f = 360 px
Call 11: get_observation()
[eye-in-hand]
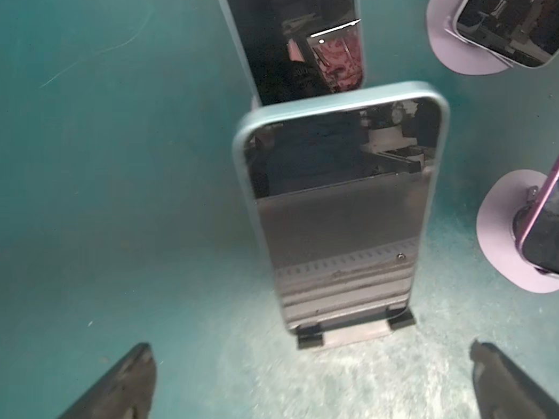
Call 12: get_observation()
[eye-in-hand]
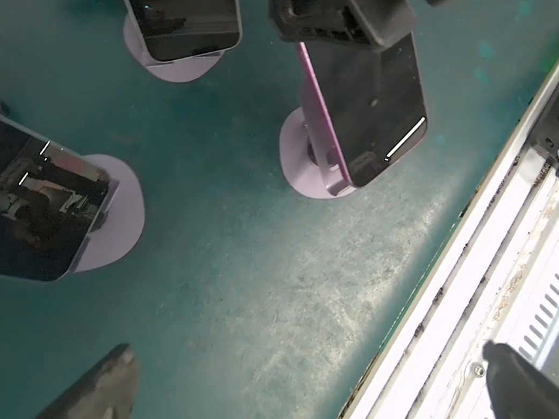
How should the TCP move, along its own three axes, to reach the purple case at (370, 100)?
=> 1.4in right, 1.0in up, 5.3in forward
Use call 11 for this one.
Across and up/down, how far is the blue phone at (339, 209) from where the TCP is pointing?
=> 0.5in right, 0.4in up
